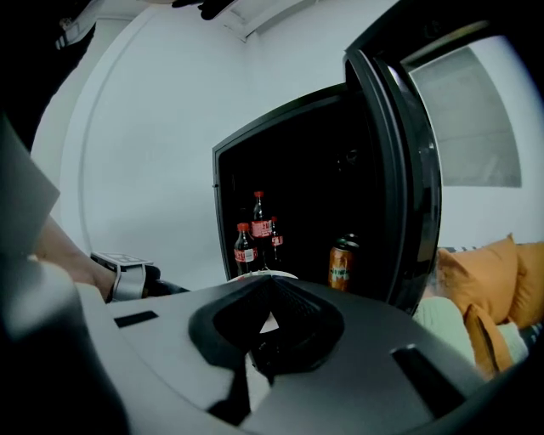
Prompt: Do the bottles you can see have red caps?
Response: Yes, the bottles have red caps.

Prompt: camera to point (167,268) distance pls
Response: Roughly 459 millimetres from the viewpoint.

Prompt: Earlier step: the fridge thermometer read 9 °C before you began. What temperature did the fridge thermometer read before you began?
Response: 9 °C

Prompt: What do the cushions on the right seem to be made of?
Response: Soft fabric

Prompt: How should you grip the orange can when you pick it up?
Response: Grip it gently around the middle and keep it upright so you don't dent it.

